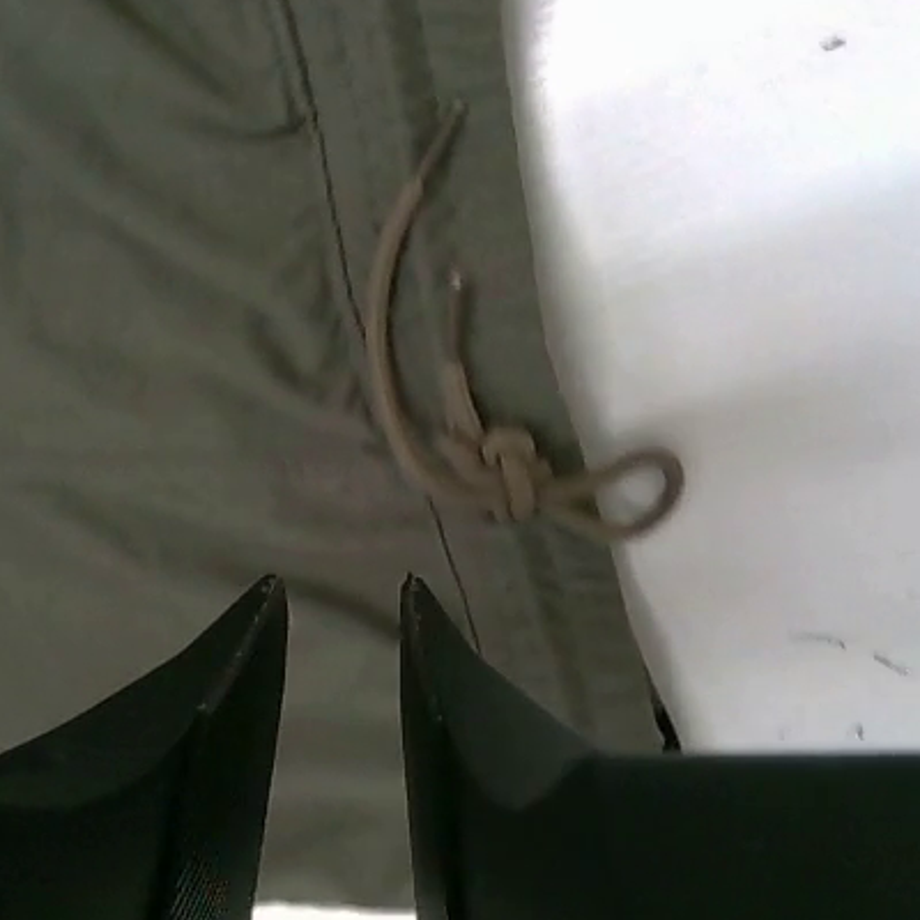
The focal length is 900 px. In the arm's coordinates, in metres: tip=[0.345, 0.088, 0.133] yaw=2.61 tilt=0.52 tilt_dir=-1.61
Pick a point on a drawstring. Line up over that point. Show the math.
Drawstring: at (486, 470)
Where the gripper would land: (458, 397)
Gap right in the image ~ 0.010 m
Gap up in the image ~ -0.019 m
Image right, in the arm's axes = (cos(yaw), sin(yaw)) = (cos(2.61), sin(2.61)) = (-0.862, 0.507)
Image up, in the arm's axes = (-sin(yaw), cos(yaw)) = (-0.507, -0.862)
Move = gap right * image right + gap up * image up = 0.010 * (-0.862, 0.507) + (-0.019) * (-0.507, -0.862) = (0.001, 0.021) m
New position = tip + move = (0.345, 0.088) + (0.001, 0.021) = (0.346, 0.109) m
Distance to move = sqrt(0.001**2 + 0.021**2) = 0.021 m
Already lined up (within 0.02 m)? 0.021 >= 0.02, so no
